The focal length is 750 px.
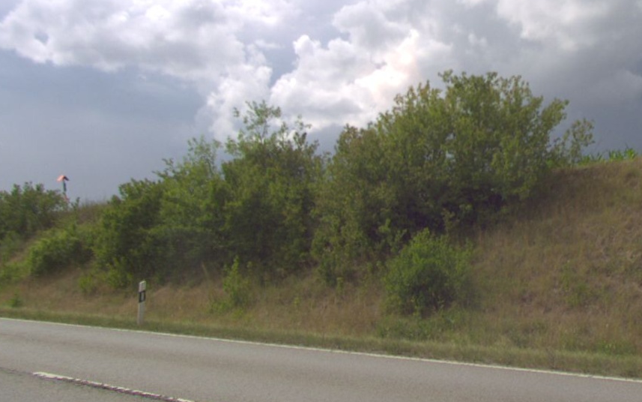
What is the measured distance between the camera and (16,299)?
27479 mm

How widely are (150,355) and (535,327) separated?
21.5ft

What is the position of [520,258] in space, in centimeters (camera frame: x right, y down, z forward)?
(434, 120, 1581)

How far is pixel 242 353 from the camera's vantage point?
38.2 feet

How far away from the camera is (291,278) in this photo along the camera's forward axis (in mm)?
20263

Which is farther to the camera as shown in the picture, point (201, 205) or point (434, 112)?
point (201, 205)

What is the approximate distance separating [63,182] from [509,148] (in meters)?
27.6

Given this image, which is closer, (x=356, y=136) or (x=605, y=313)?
(x=605, y=313)

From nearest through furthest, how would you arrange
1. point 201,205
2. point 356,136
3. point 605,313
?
point 605,313
point 356,136
point 201,205

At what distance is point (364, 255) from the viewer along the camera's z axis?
760 inches

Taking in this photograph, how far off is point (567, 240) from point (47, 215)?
30.9m

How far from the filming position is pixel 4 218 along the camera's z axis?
40393 mm

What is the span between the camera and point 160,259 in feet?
82.2

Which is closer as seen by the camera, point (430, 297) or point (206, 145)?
point (430, 297)

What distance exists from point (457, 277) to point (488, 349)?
434 cm

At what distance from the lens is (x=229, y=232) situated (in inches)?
876

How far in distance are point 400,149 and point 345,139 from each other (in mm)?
1794

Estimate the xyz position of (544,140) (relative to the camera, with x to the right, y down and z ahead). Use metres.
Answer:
(5.56, -1.46, 18.15)

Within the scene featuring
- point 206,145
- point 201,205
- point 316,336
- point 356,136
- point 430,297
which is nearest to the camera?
point 316,336

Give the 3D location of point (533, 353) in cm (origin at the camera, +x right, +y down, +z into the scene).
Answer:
(305, 211, 1033)

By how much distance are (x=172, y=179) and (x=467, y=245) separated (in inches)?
663

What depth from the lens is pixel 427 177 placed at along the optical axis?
18.4m

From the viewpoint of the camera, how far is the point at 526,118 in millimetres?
18260
